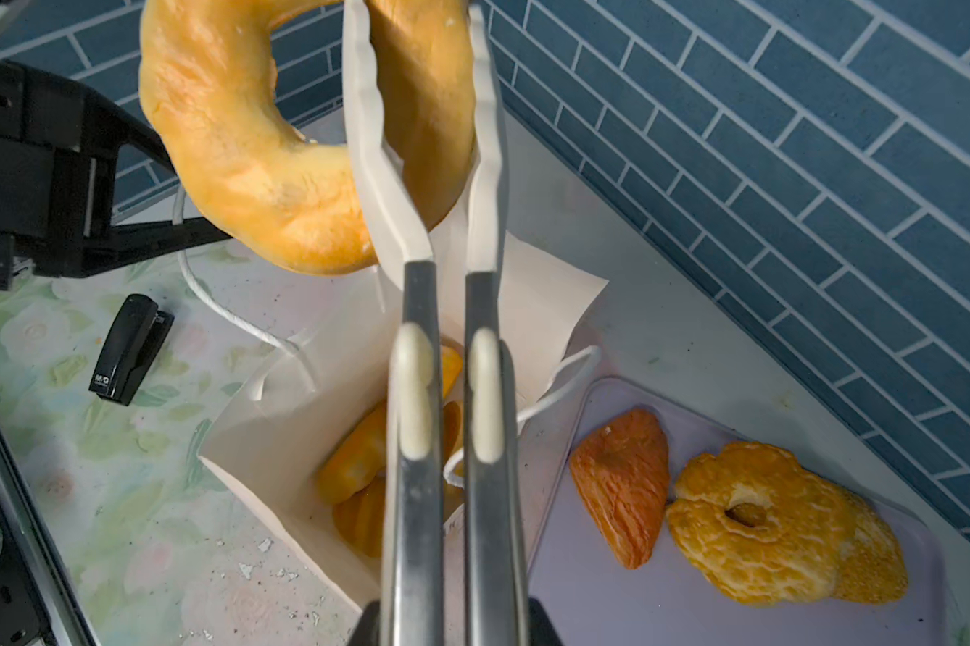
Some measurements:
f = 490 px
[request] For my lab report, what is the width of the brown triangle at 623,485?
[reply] I'd put it at 8.6 centimeters.
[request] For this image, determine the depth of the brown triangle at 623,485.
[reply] The camera is 46.4 centimeters from the brown triangle at 623,485.
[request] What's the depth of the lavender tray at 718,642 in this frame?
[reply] 45.4 centimeters, roughly.
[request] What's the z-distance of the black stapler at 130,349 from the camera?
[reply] The black stapler at 130,349 sits about 49.3 centimeters away.
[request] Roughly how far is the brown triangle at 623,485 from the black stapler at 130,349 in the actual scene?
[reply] approx 50.1 centimeters
